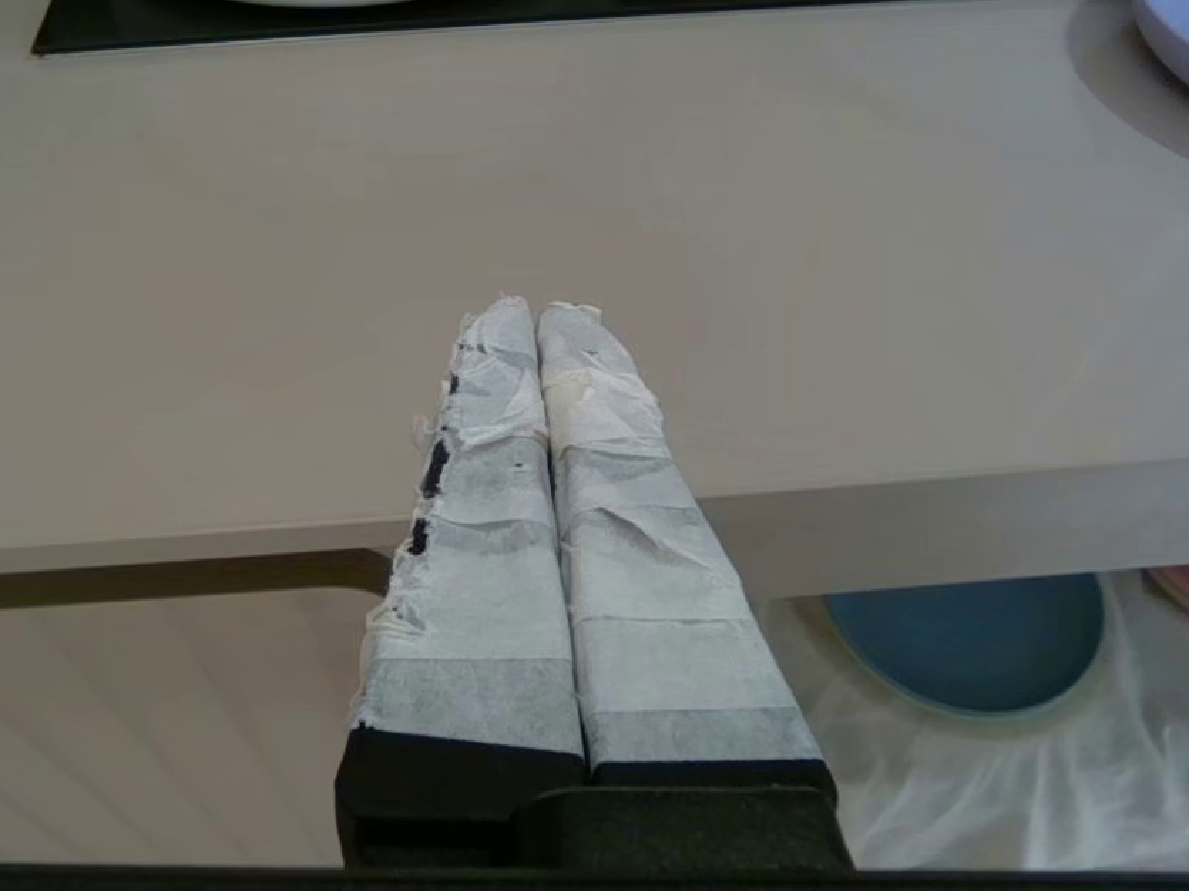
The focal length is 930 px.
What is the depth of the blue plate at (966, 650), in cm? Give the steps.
Real size ≈ 16.5 cm
Endpoints: (859, 659), (1100, 640)
Size in pixels = sqrt((1100 - 859)^2 + (659 - 640)^2) = 242 px
Distance = focal length * real size / size in pixels = 930 * 16.5 / 242 = 63.4 cm
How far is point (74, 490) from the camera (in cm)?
27.9
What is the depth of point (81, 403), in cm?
30.1
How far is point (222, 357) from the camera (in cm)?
31.2
